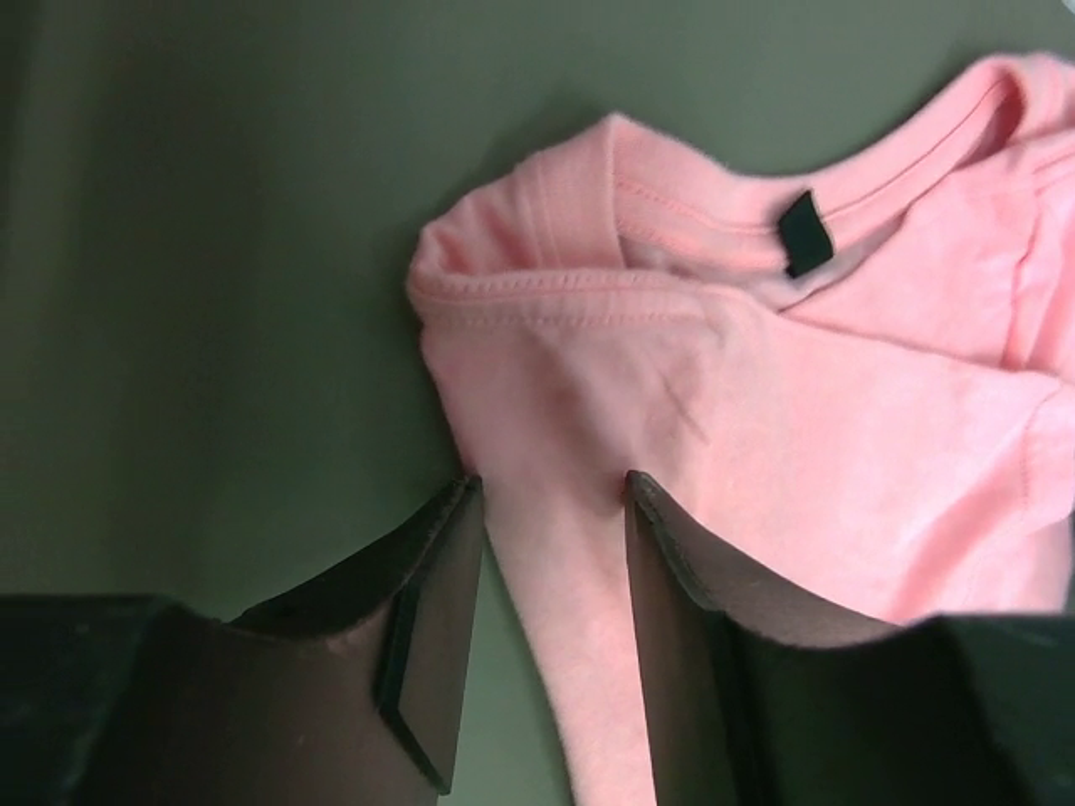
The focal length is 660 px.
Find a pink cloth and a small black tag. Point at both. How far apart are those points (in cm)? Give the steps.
Pink cloth: at (864, 420), depth ~ 19.3 cm
Small black tag: at (808, 244), depth ~ 17.2 cm
Gap across the image ~ 5.3 cm
Depth gap = 19.3 - 17.2 = 2.1 cm
Distance = sqrt(gap across the image**2 + depth gap**2) = sqrt(5.3**2 + 2.1**2) = 5.7 cm
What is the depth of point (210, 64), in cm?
11.3
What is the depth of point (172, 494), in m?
0.125
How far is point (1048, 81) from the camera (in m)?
0.194
